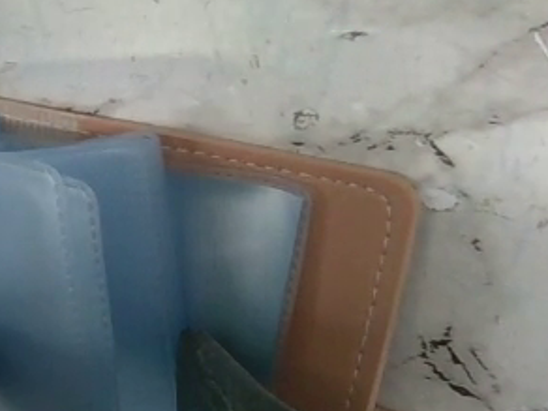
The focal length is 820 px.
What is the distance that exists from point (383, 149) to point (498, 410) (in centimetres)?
4.7

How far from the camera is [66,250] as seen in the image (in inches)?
4.99

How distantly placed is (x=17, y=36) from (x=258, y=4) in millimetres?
45

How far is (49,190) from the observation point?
0.413ft

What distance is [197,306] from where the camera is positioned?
147 millimetres

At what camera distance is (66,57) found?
5.57 inches

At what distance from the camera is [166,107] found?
0.455ft

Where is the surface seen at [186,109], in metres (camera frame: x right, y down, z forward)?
(-0.015, -0.016, 0.138)

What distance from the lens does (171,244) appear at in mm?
143

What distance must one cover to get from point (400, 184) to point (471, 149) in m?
0.011

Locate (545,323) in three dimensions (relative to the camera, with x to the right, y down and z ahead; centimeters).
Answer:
(4.0, 1.8, 13.2)

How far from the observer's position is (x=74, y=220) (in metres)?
0.126

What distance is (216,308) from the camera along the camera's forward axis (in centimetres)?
14.5

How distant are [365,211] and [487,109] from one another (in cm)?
2.3

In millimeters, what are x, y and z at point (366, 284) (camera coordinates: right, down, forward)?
(14, 13, 136)

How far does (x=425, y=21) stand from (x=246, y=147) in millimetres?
33

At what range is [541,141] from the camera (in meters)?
0.123
